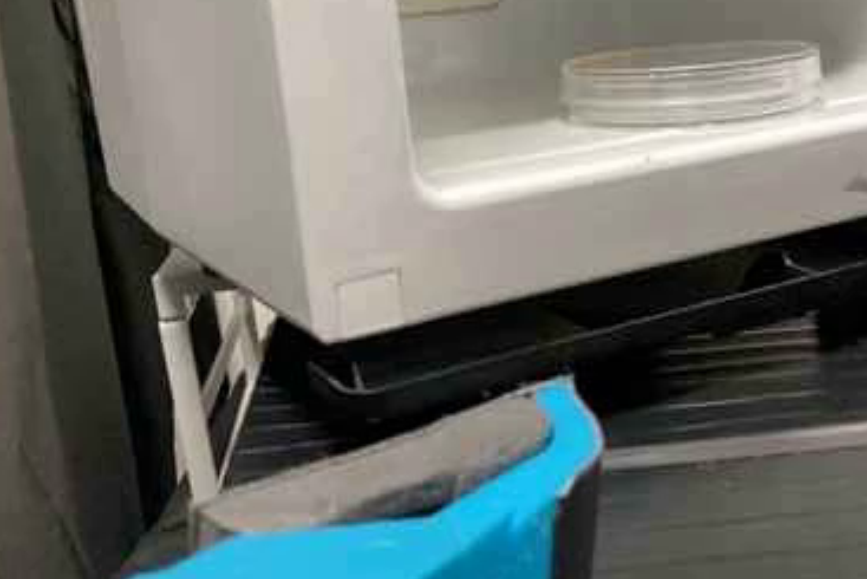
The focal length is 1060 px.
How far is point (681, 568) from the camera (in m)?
0.223
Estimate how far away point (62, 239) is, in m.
0.872
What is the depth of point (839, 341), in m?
0.334
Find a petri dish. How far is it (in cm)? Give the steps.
Location: (691, 81)
Edge pixels: (560, 91), (820, 78)
Size in pixels = √((820 − 560)² + (91 − 78)²) = 260 px
Actual size ≈ 8.8 cm
Distance = focal length × actual size ÷ size in pixels = 1060 × 8.8 ÷ 260 = 35.9 cm
